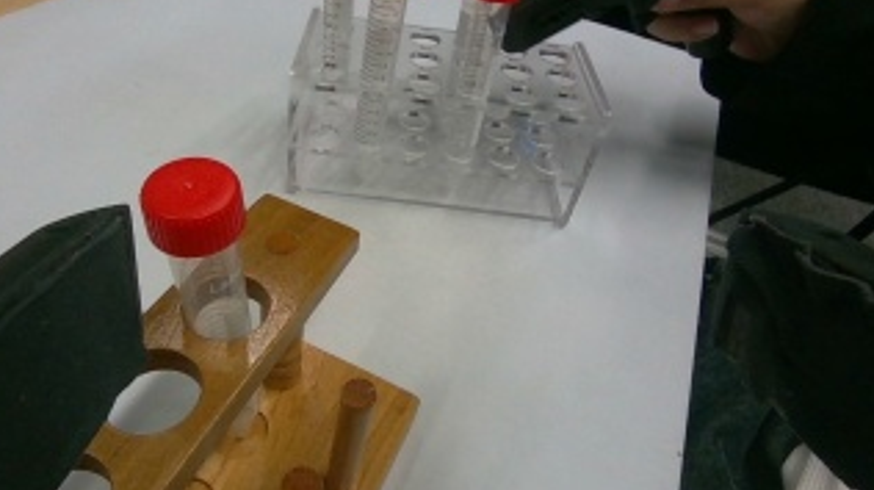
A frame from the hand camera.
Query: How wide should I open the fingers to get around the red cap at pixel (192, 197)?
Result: about 2.0cm
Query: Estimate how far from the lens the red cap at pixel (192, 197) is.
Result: about 12.3cm
